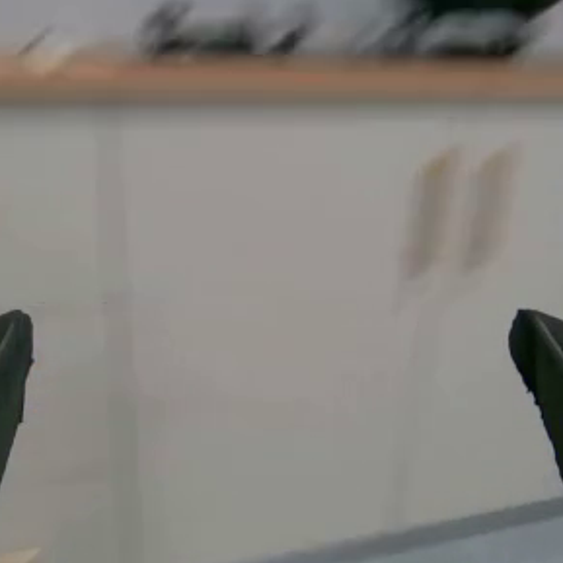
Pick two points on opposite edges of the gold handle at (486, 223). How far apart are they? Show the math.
Real size ≈ 15.7 cm
Endpoints: (479, 268), (500, 151)
Size in the image = √((500 − 479)² + (268 − 151)²) = 119 px
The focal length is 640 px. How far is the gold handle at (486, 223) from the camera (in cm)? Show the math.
Distance = focal length × real size ÷ size in the image = 640 × 15.7 ÷ 119 = 84.4 cm
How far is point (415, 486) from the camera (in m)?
1.062
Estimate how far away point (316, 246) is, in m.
0.775
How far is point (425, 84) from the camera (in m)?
0.716
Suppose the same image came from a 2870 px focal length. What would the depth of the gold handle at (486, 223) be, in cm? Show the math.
Distance = focal length × real size ÷ size in the image = 2870 × 15.7 ÷ 119 = 378.6 cm
